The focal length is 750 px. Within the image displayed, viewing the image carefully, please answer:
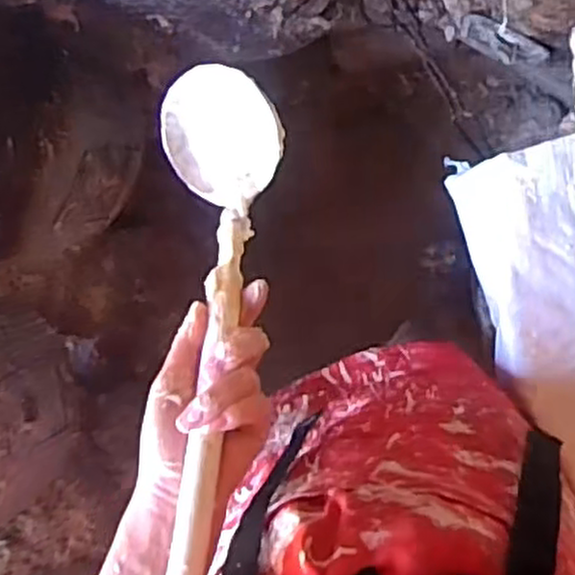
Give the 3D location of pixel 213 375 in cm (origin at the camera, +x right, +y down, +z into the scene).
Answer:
(-4.2, 5.2, 46.2)

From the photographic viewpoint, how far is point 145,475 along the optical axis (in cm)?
46.7

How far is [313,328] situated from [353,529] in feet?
3.194

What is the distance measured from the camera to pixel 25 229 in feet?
2.876

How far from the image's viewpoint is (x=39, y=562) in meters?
1.238

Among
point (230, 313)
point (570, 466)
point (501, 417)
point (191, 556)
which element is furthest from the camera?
point (570, 466)

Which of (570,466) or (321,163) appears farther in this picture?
(321,163)

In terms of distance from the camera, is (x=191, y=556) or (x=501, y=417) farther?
(x=501, y=417)

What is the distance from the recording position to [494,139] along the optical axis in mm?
1295

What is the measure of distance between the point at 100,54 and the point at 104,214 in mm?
211

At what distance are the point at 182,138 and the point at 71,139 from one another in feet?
1.224

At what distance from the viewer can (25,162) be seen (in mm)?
805

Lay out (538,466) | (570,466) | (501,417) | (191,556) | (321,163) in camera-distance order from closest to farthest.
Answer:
(191,556), (538,466), (501,417), (570,466), (321,163)

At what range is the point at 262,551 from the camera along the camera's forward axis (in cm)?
52.3

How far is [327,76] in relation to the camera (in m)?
1.285

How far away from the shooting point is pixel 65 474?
1.236 m

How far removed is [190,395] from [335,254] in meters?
0.983

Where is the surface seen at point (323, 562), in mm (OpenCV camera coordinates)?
(24, 170, 483)

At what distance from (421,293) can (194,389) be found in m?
0.931

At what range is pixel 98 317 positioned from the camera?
1371mm

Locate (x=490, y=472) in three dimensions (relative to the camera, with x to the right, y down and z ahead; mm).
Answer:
(160, 144, 585)

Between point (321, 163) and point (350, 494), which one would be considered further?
point (321, 163)

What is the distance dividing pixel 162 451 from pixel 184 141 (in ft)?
0.748
